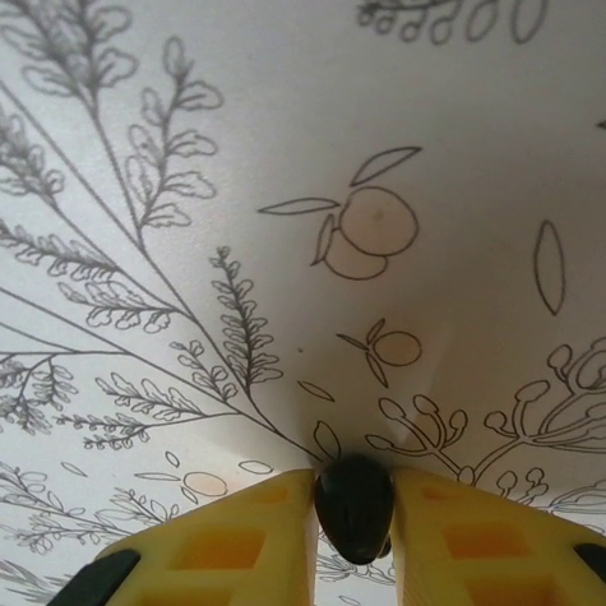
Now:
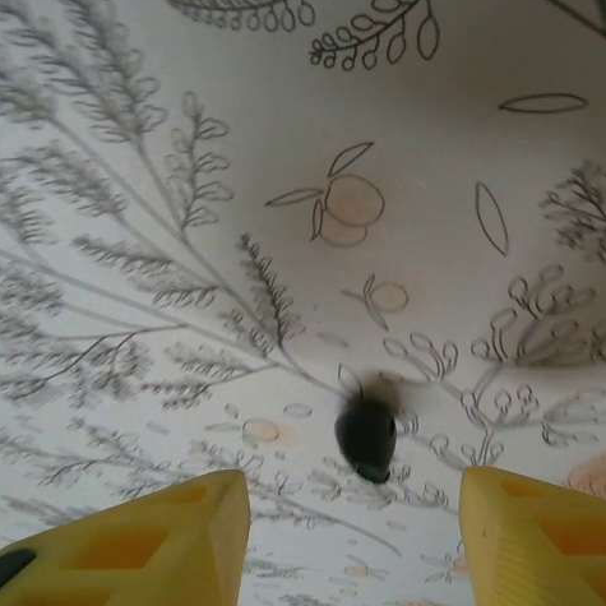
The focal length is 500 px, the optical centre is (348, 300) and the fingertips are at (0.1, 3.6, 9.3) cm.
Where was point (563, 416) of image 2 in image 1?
[572, 504]
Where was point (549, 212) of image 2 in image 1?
out of view
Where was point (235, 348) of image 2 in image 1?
[188, 387]
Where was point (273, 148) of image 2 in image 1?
[283, 136]
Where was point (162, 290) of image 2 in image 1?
[101, 305]
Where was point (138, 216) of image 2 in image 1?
[79, 203]
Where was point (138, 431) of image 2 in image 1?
[47, 471]
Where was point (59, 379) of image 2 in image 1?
out of view
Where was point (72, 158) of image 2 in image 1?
out of view
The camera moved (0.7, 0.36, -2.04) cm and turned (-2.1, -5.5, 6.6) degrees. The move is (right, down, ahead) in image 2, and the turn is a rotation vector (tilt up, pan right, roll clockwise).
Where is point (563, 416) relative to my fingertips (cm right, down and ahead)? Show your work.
In image 1: (572, 504)
Lens distortion: small
Corrected for the turn = (572, 504) rotated by (2.1, 5.5, -6.6) degrees = (651, 462)
Shift in x = 651 - 563 = 88 px
Pixels from centre = 651 - 348 = 303 px
Depth = (focal length * move right - pixels from centre * move ahead) / shift = (500 * 0.7 - 303 * (-2.04)) / 88 = (350 - (-618.12)) / 88 = 968.12 / 88 = 11.0 cm
Right of the camera = (x - centre x) * depth / focal length = (563 - 348) * 11.0 / 500 = 4.7 cm
Down from the camera = (y - centre y) * depth / focal length = (416 - 300) * 11.0 / 500 = 2.6 cm
From the fingertips = (right, down, depth) - fingertips = (4.7, 2.6, 11.0) - (0.1, 3.6, 9.3) = (4.6, -1.0, 1.7) cm
Is that point where the fingertips would close? no
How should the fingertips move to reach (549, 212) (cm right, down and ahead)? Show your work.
In image 1: out of view, so can't triangulate
Depth by eye ≈ 7.6 cm
Right of the camera = (x - centre x) * depth / focal length = (549 - 348) * 7.6 / 500 = 3.1 cm
Down from the camera = (y - centre y) * depth / focal length = (212 - 300) * 7.6 / 500 = -1.3 cm
From the fingertips = (right, down, depth) - fingertips = (3.1, -1.3, 7.6) - (0.1, 3.6, 9.3) = (3.0, -4.9, -1.7) cm
Is that point where the fingertips would close? no
